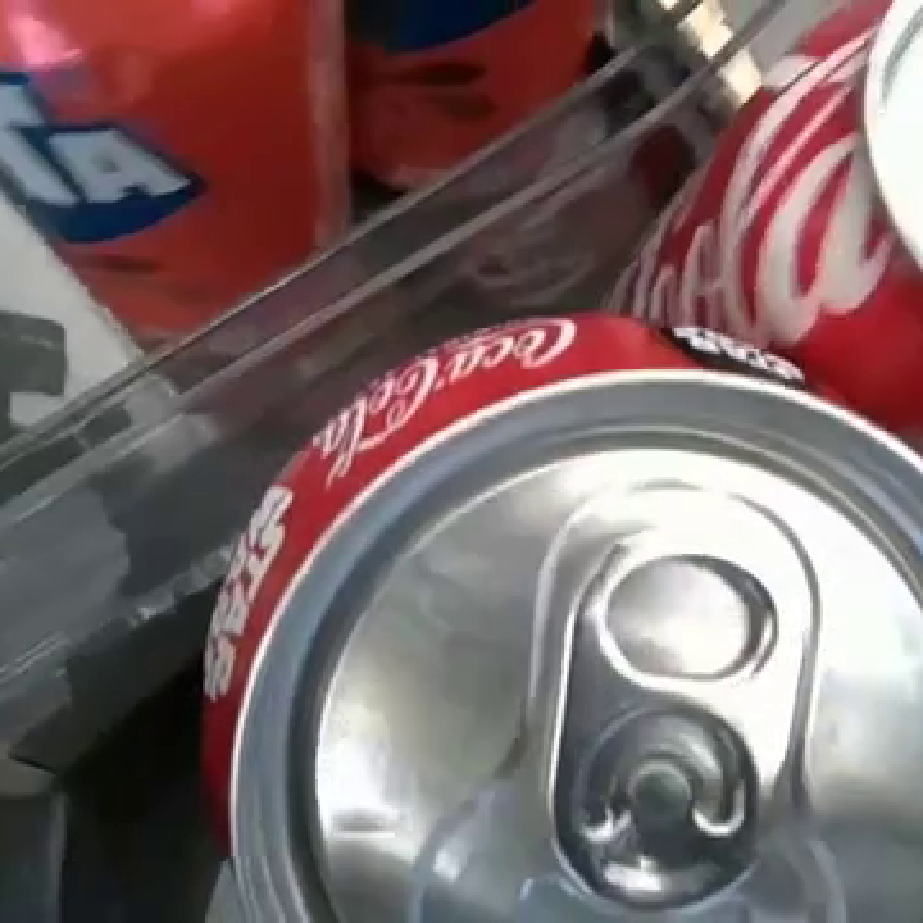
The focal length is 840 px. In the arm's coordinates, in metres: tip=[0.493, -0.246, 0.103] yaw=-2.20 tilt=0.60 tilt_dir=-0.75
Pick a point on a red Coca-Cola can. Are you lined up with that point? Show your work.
Red Coca-Cola can: pixel (642, 673)
Spot straight below the gripper: (527, 608)
Error right in the picture ≈ 0.001 m
Error up in the picture ≈ -0.008 m
Picture right, in the arm's axes = (cos(yaw), sin(yaw)) = (cos(-2.20), sin(-2.20)) = (-0.589, -0.808)
Picture up, in the arm's axes = (-sin(yaw), cos(yaw)) = (0.808, -0.589)
Move = error right · picture right + error up · picture up = 0.001 · (-0.589, -0.808) + (-0.008) · (0.808, -0.589) = (-0.007, 0.004) m
New position = tip + move = (0.493, -0.246) + (-0.007, 0.004) = (0.486, -0.242) m
Distance to move = √((-0.007)² + 0.004²) = 0.008 m
Lined up (within 0.02 m)? 0.008 < 0.02, so yes
